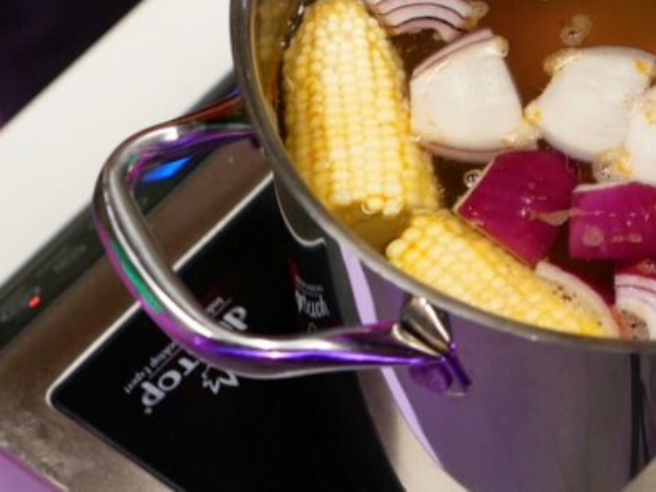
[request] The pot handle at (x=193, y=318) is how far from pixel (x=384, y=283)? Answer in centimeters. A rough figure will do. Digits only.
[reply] 6
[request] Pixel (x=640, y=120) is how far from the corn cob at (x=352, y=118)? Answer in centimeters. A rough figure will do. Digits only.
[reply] 9
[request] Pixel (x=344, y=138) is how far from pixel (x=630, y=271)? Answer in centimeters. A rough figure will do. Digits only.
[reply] 10
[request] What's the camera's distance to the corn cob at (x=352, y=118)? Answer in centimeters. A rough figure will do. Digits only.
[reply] 81
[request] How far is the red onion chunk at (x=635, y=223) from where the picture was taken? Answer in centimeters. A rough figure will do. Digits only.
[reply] 78
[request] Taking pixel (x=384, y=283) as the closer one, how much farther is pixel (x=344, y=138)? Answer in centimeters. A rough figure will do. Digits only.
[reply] 12
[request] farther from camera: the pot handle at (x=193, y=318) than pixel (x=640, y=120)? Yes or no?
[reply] no
